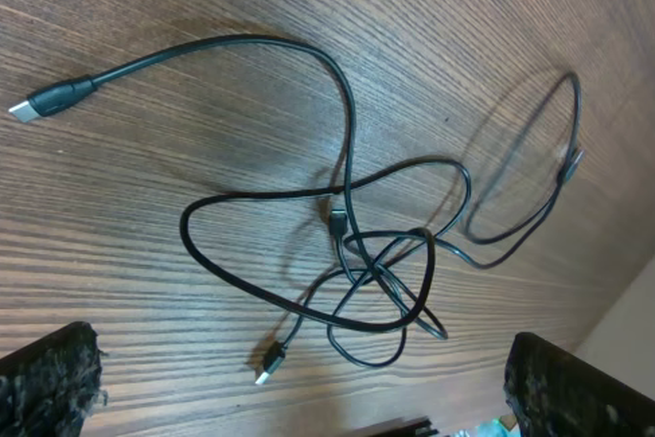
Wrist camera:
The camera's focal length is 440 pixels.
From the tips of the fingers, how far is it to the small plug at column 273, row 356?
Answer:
21.4 centimetres
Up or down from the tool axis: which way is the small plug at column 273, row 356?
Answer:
down
